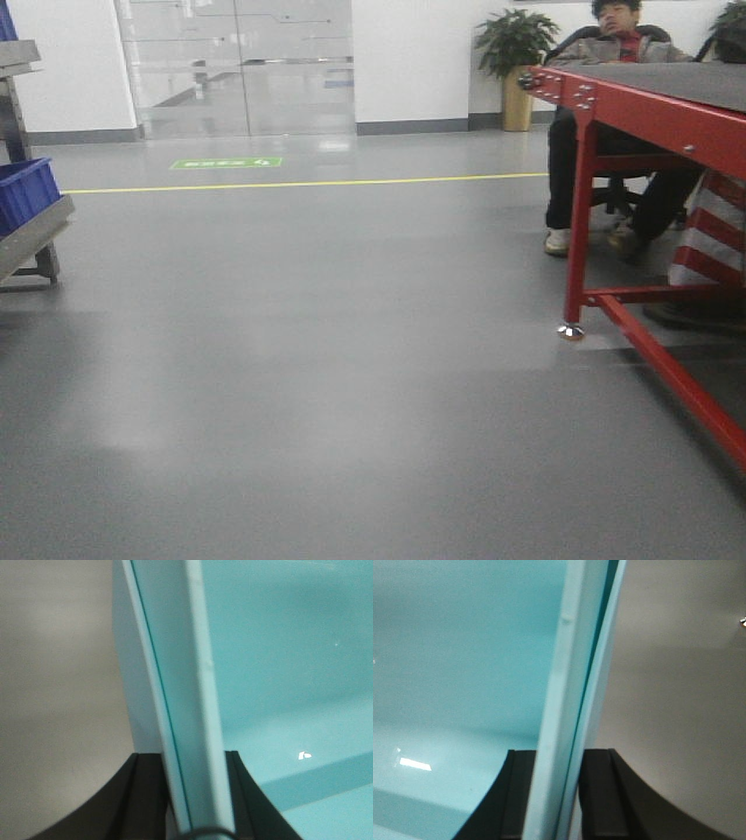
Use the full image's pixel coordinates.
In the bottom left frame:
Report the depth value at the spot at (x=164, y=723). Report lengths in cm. Around 9.8 centimeters.
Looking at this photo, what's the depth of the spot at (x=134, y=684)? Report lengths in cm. Around 15.5 centimeters.
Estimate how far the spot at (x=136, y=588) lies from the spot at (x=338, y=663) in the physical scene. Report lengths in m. Around 0.182 meters.
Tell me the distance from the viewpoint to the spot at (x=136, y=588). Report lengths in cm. Around 11.7 centimeters.
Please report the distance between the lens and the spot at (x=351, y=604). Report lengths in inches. Around 9.4 inches.
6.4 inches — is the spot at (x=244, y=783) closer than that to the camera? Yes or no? Yes.
